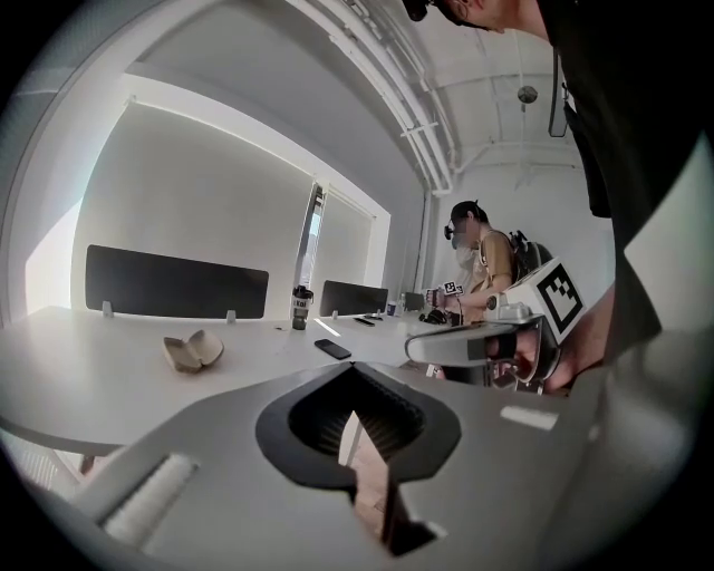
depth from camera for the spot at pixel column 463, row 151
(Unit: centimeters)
~256.1 cm.
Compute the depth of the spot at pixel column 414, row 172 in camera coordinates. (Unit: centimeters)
~241.0 cm.
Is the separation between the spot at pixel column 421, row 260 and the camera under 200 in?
Yes.
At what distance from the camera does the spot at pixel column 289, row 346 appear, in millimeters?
~589 mm.
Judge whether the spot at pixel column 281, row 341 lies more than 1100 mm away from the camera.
No.
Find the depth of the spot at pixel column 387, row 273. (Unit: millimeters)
~1882 mm.
